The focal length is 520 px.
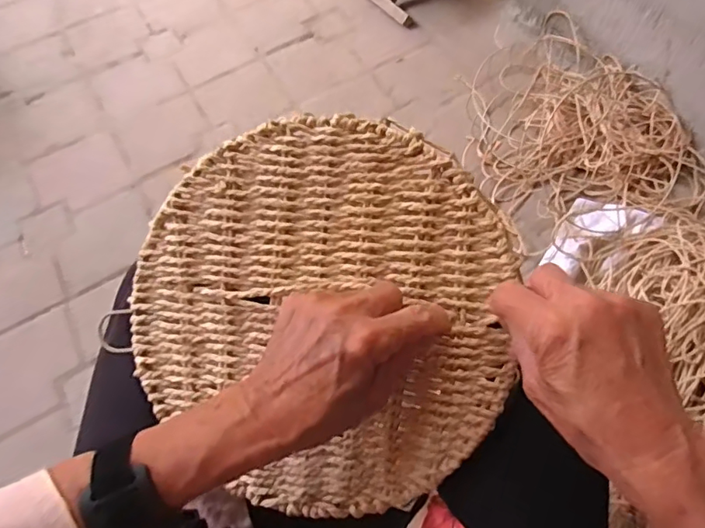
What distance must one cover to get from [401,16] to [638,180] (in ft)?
2.502

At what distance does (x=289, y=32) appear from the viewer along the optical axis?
4.683 ft

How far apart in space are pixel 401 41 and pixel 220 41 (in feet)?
1.608

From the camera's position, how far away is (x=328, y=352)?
309mm

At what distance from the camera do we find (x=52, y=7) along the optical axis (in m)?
1.566

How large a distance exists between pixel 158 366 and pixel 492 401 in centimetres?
24.8

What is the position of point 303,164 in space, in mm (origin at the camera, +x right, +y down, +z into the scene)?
(-33, -72, 377)

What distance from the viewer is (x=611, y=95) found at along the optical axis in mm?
1106

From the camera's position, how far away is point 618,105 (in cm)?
109.1

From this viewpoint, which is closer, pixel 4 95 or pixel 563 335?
pixel 563 335

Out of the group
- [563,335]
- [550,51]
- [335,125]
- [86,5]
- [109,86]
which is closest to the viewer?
[563,335]

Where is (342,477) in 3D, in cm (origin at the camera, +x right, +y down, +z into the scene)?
(-0.6, 15.4, 38.8)

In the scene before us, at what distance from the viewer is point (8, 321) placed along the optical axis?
43.35 inches

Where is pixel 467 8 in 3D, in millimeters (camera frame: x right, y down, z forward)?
(324, -717, 1393)

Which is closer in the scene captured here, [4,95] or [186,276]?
[186,276]

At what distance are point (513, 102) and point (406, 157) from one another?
3.089 ft

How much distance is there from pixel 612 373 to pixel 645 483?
0.051 m

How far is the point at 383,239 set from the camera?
0.369 meters

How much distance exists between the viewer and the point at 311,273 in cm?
38.2

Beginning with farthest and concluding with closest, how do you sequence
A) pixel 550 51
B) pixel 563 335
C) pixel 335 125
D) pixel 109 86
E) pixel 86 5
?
pixel 86 5
pixel 109 86
pixel 550 51
pixel 335 125
pixel 563 335

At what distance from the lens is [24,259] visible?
117.9cm

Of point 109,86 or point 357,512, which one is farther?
point 109,86

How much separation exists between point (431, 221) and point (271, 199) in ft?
0.385
